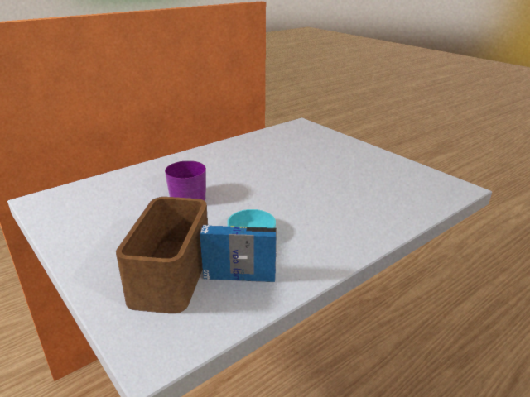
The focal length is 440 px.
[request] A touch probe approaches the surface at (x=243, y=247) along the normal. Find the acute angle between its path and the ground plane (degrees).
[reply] 0°.
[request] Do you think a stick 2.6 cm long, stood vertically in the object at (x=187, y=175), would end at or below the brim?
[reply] Yes.
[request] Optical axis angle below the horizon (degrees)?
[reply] 30°.
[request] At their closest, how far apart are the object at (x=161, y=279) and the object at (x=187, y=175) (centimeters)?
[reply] 9.7 cm.
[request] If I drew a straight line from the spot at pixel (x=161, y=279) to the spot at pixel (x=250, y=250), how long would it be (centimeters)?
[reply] 11.7 cm.
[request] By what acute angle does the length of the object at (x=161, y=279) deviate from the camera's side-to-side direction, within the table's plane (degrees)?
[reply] 83°.
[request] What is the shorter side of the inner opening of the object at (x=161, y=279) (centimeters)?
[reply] 6.7 cm.
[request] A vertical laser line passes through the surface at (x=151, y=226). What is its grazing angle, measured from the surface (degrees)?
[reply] 0°.
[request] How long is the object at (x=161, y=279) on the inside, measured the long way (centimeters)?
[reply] 13.3 cm.
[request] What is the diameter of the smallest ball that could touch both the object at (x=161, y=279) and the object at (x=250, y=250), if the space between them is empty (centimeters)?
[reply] 0.5 cm.
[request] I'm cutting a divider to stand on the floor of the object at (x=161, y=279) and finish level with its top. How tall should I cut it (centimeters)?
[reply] 7.2 cm.
